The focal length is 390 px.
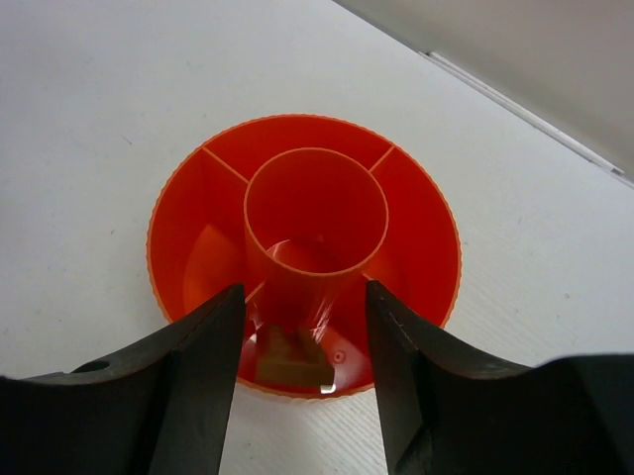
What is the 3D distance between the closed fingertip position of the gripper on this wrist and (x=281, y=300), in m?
0.03

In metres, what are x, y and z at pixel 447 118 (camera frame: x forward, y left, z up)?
(0.367, -0.121, 0.115)

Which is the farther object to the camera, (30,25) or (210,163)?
(30,25)

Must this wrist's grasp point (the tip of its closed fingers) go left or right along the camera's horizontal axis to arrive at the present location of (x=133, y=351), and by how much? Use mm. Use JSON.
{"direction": "left", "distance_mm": 35}

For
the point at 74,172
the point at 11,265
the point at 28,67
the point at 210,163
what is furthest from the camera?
the point at 28,67

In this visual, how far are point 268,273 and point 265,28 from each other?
1.060 feet

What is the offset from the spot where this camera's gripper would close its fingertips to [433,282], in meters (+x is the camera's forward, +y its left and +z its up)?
(0.049, -0.063, -0.002)

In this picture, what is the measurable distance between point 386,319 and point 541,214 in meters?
0.29

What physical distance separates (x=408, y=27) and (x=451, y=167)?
0.19 metres

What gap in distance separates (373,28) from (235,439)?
0.40m

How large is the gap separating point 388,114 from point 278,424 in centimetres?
27.3

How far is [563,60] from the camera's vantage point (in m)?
0.36

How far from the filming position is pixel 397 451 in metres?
0.08

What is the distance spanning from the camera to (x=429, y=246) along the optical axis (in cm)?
20.9

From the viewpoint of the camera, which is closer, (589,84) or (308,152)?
(308,152)

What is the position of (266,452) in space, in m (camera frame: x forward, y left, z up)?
(0.226, 0.030, -0.124)

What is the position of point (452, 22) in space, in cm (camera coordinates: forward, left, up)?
(39.6, -13.6, 22.3)

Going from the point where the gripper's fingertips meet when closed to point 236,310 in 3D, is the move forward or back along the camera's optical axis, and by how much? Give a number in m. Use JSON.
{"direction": "back", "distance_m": 0.022}

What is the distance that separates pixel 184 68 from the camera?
13.83 inches

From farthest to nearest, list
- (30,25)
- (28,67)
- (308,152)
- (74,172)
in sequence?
(30,25), (28,67), (74,172), (308,152)

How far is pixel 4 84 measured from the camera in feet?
1.04

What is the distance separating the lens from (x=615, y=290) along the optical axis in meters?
0.31

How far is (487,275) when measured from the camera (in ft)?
0.98

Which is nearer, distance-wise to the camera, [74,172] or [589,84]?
[74,172]

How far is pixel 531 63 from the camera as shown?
0.38 metres

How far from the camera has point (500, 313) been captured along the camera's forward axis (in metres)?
0.28

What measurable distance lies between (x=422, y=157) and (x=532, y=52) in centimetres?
15.8
